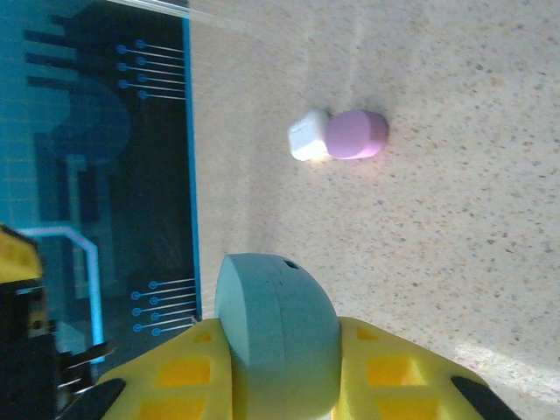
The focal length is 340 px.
further back: the surface at x=18, y=61 or the surface at x=259, y=381	The surface at x=18, y=61
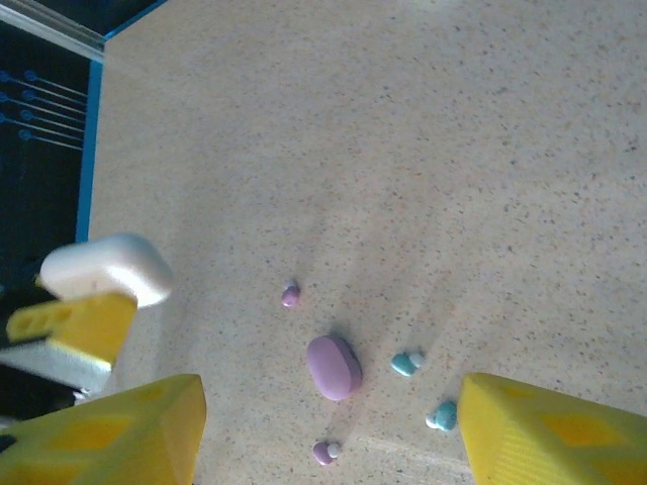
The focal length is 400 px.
further back: the surface at x=339, y=110 or the surface at x=446, y=395	The surface at x=339, y=110
